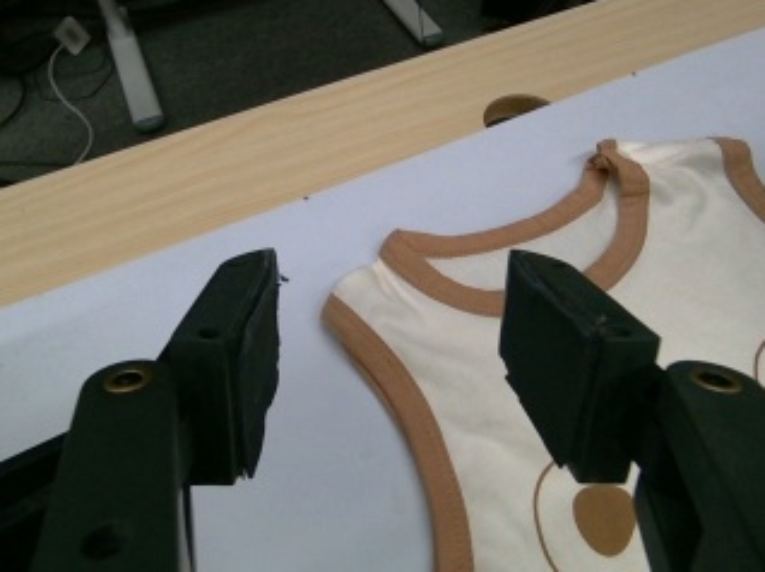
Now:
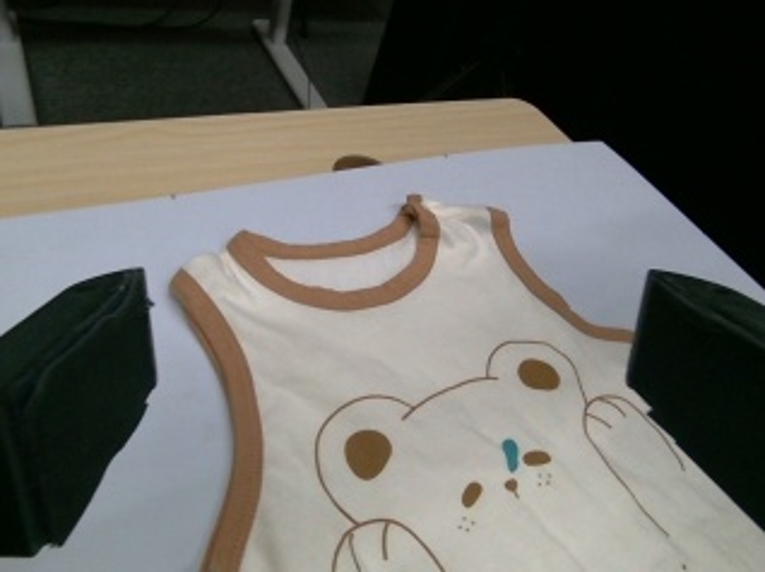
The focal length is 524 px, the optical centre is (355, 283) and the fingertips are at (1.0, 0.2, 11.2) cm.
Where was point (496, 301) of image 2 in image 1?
[748, 272]
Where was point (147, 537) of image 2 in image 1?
out of view
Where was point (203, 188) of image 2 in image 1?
[337, 178]
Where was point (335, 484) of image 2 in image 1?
[569, 565]
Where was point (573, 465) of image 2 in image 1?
out of view
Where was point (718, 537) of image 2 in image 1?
out of view
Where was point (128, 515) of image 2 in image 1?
out of view
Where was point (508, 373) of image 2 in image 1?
out of view
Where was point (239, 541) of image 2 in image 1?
out of view
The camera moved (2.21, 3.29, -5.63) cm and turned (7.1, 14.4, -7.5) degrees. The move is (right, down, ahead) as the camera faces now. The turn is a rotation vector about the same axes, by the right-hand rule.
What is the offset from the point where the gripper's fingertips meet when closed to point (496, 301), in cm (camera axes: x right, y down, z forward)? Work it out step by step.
Match in image 1: (748, 272)
Lens distortion: small
With the camera's turn undone = (748, 272) rotated by (-7.1, -14.4, 7.5) degrees = (569, 372)
Disparity in x = 569 - 496 = 73 px
Pixels from centre = 569 - 355 = 214 px
Depth = (focal length * move right - pixels from centre * move ahead) / disparity = (524 * 2.21 - 214 * (-5.63)) / 73 = (1158.04 - (-1204.82)) / 73 = 2362.86 / 73 = 32.4 cm
Right of the camera = (x - centre x) * depth / focal length = (496 - 355) * 32.4 / 524 = 8.7 cm
Down from the camera = (y - centre y) * depth / focal length = (301 - 283) * 32.4 / 524 = 1.1 cm
From the fingertips = (right, down, depth) - fingertips = (8.7, 1.1, 32.4) - (1.0, 0.2, 11.2) = (7.7, 0.9, 21.2) cm
Between the fingers? no
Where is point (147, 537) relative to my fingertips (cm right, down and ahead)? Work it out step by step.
Match in image 1: out of view, so can't triangulate
Depth by eye ~ 19.0 cm
Right of the camera = (x - centre x) * depth / focal length = (147 - 355) * 19.0 / 524 = -7.5 cm
Down from the camera = (y - centre y) * depth / focal length = (537 - 283) * 19.0 / 524 = 9.2 cm
From the fingertips = (right, down, depth) - fingertips = (-7.5, 9.2, 19.0) - (1.0, 0.2, 11.2) = (-8.5, 9.0, 7.8) cm
Between the fingers? no
